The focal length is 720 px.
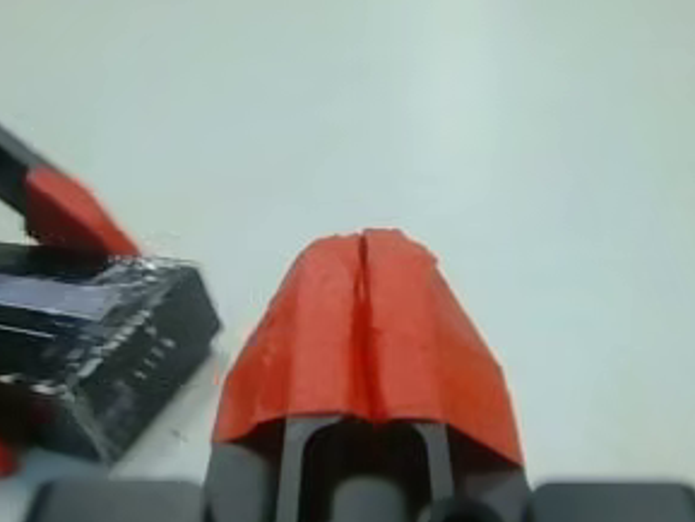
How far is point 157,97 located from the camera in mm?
440

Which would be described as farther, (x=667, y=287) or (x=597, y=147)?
(x=597, y=147)

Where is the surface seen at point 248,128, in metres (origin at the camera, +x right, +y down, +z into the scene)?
(-0.051, -0.068, 0.376)

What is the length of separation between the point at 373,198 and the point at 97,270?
117 mm

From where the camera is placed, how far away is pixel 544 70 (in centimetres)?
38.3

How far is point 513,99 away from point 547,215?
0.11m

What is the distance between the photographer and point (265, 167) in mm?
334

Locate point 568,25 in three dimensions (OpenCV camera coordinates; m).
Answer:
(0.131, -0.139, 0.436)

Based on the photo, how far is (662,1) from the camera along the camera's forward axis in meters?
0.45

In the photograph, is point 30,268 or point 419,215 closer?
point 30,268

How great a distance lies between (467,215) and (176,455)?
0.14m

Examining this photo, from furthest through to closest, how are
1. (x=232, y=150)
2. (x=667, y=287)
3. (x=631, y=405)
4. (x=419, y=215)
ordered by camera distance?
1. (x=232, y=150)
2. (x=419, y=215)
3. (x=667, y=287)
4. (x=631, y=405)

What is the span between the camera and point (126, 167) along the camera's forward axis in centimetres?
35.7

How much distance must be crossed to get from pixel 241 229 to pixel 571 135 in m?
0.15

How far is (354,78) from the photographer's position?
16.53 inches

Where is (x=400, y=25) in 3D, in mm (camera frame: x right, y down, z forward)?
(35, -155, 488)

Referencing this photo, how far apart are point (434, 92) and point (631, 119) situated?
104mm

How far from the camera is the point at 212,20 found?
0.57 metres

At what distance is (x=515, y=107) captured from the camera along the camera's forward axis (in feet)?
1.15

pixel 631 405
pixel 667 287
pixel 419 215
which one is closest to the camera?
pixel 631 405

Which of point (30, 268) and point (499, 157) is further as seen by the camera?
point (499, 157)

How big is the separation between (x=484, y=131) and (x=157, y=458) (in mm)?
215

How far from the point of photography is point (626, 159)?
0.952 feet
